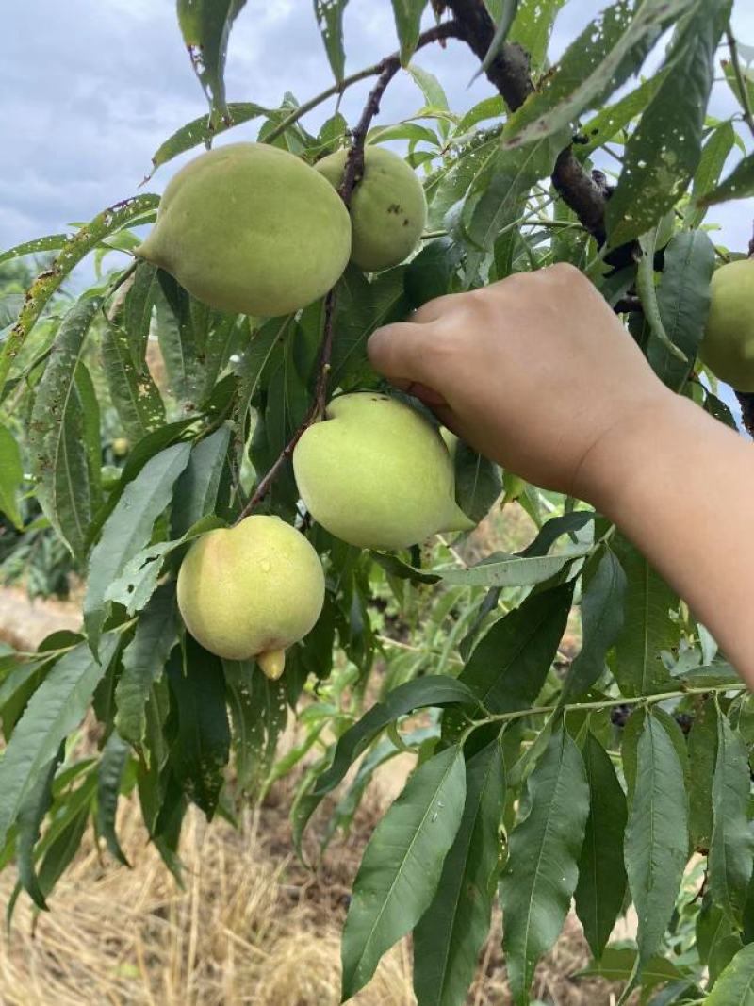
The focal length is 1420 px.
The twig at x=345, y=194 lies at roughly 21 inches from the camera.
Measured from the camera, the narrow leaf at x=63, y=433 is 24 inches away.
From the image, the width of the peach with pointed tip at x=378, y=474 is estimated at 2 inches.
In reality, the green peach at x=251, y=231 is 2 inches wide.
In this image, the depth of the peach with pointed tip at x=378, y=474 is roughly 20 inches.
The camera sees the green peach at x=251, y=231 at a depth of 19 inches.
